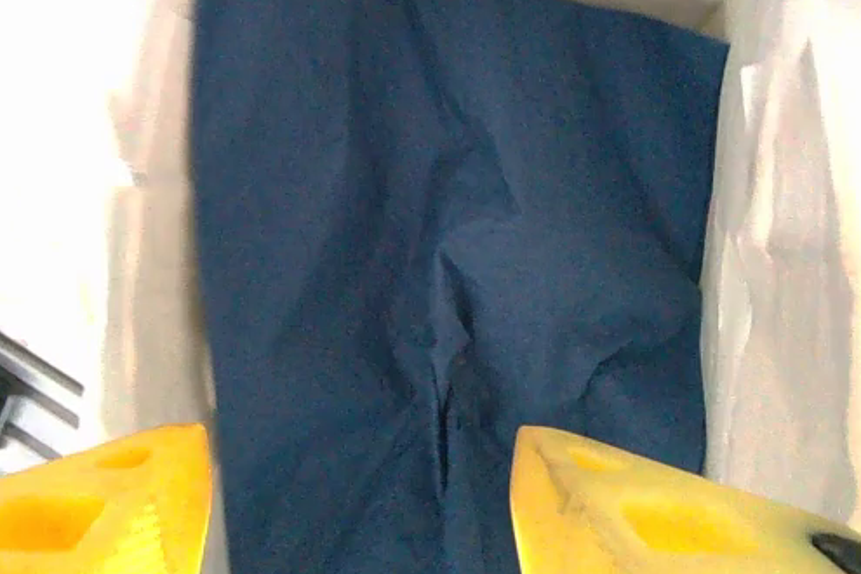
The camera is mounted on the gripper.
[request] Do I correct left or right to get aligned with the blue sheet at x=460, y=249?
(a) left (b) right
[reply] b
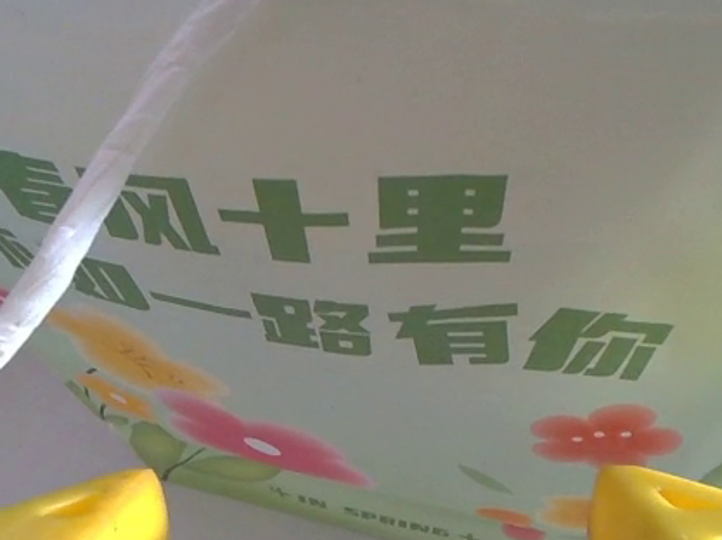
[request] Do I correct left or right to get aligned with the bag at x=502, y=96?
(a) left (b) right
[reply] b
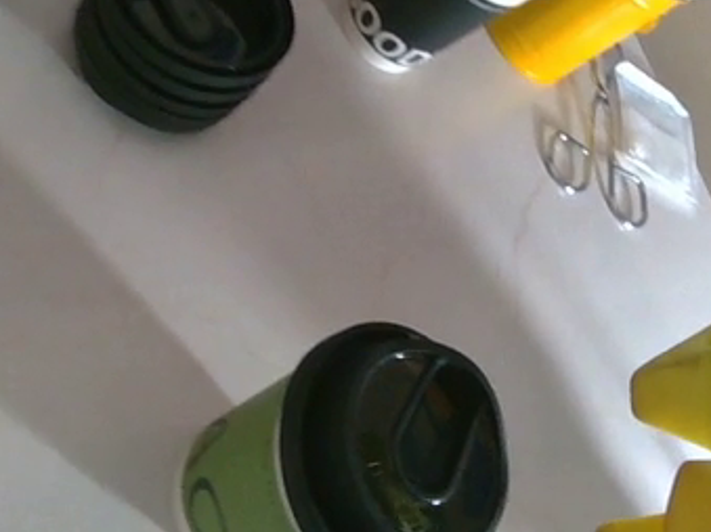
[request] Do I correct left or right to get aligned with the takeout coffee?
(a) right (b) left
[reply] a
